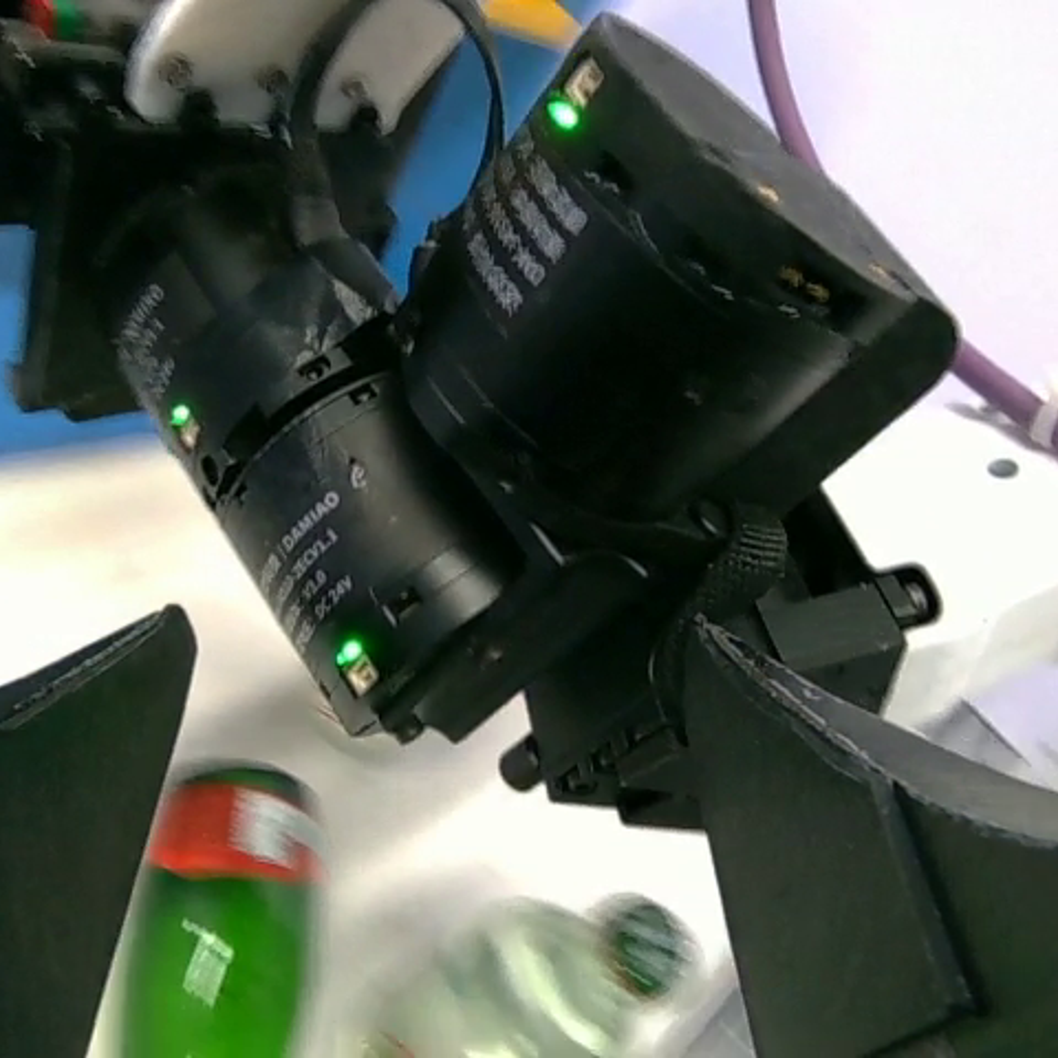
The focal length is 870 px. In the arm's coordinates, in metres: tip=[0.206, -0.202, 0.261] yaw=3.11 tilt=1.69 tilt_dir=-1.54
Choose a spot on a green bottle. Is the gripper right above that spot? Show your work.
Green bottle: at (225, 915)
Going straight down, the gripper lands at: (429, 637)
Error right in the picture ≈ 0.014 m (as if seen from straight overhead; perspective puts the point's pixel left of the landing spot)
Error up in the picture ≈ 0.025 m (as if seen from straight overhead; perspective puts the point's pixel below the landing spot)
Picture right, in the arm's axes = (cos(yaw), sin(yaw)) = (cos(3.11), sin(3.11)) = (-1.000, 0.032)
Picture up, in the arm's axes = (-sin(yaw), cos(yaw)) = (-0.032, -1.000)
Move = error right × picture right + error up × picture up = 0.014 × (-1.000, 0.032) + 0.025 × (-0.032, -1.000) = (-0.015, -0.025) m
Target = tip + move = (0.206, -0.202) + (-0.015, -0.025) = (0.191, -0.227) m
Length of the move = √((-0.015)² + (-0.025)²) = 0.029 m
Lined up (within 0.02 m)? 0.029 ≥ 0.02, so no
